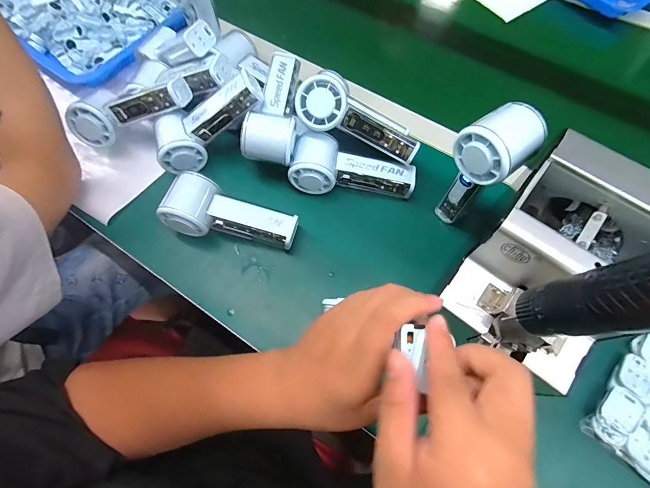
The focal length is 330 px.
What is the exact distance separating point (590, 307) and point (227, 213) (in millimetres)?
333

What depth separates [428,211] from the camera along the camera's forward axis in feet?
1.383

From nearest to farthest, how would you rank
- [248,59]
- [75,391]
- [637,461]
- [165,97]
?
[75,391] < [637,461] < [165,97] < [248,59]

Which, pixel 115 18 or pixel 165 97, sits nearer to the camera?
pixel 165 97

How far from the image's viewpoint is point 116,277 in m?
0.563

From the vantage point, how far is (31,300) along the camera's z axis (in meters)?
0.334

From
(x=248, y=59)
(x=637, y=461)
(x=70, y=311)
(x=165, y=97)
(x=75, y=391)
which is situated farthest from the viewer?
(x=70, y=311)

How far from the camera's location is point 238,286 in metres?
0.382

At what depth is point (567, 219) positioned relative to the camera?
1.039 feet

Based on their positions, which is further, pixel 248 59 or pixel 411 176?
pixel 248 59

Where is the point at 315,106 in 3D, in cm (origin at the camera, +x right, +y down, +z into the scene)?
(-1.0, -15.5, 37.3)

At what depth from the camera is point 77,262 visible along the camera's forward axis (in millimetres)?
560

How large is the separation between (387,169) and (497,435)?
313 mm

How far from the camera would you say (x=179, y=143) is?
1.289 feet

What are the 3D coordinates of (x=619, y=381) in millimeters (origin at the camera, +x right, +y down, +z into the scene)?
(295, 138, 331)

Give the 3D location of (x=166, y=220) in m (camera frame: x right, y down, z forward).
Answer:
(-0.182, -0.027, 0.379)

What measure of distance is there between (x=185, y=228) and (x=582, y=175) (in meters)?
0.390

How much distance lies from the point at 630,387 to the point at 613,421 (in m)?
0.041

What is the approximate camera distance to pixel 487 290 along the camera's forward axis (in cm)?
29.9

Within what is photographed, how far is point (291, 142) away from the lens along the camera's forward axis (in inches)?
15.26

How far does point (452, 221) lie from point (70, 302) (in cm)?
57.9

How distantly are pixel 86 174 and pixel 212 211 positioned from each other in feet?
0.668
